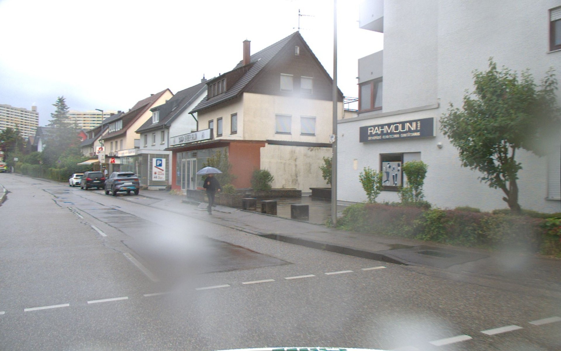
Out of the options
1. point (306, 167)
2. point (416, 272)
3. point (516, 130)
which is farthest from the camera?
point (306, 167)

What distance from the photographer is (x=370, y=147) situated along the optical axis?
19006 mm

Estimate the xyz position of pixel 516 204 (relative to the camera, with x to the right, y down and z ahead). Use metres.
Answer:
(6.49, 0.84, 13.24)

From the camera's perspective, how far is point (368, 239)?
10.2m

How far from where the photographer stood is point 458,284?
6686 millimetres

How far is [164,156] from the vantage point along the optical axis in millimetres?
45099

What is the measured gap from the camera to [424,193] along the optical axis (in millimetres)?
13857

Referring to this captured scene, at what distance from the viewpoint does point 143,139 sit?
173 ft

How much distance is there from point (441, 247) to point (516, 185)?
468 centimetres

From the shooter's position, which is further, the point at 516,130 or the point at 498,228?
the point at 516,130

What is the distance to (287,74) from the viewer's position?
3161cm

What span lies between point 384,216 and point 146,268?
583 cm

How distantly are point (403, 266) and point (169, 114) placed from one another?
43.7 metres

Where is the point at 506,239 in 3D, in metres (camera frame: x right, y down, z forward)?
(4.20, 1.20, 8.94)

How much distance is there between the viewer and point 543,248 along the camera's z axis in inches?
339

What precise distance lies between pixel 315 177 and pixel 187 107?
2131 cm

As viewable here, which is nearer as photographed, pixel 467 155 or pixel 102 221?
pixel 467 155

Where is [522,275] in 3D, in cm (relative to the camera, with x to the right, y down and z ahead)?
(354, 146, 705)

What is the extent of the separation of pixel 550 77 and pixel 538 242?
3827 millimetres

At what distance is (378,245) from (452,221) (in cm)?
170

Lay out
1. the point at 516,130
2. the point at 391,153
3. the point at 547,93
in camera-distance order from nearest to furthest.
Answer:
the point at 516,130
the point at 547,93
the point at 391,153

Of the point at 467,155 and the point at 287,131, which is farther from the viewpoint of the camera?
the point at 287,131

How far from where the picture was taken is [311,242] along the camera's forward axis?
402 inches
